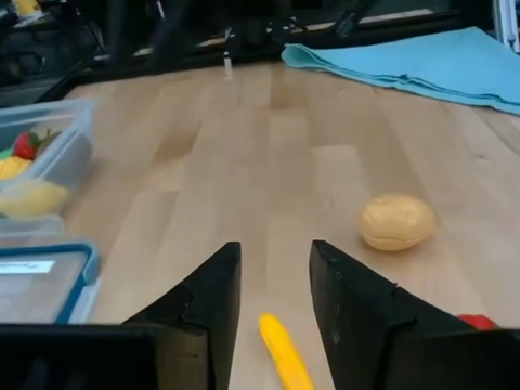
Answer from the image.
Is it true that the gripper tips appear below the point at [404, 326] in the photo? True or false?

false

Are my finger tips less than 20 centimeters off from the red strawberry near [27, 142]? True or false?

false

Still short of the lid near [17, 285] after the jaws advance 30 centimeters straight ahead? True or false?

false

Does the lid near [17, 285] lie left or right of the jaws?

left

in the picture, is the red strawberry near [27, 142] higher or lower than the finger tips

higher

